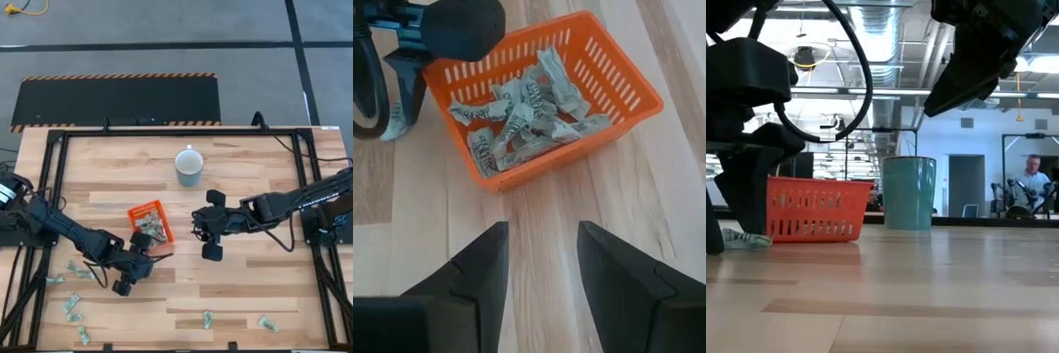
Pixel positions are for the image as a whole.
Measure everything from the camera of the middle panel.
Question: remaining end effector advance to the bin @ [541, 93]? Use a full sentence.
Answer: To be level with the bin @ [541, 93], the gripper must still advance 7.4in.

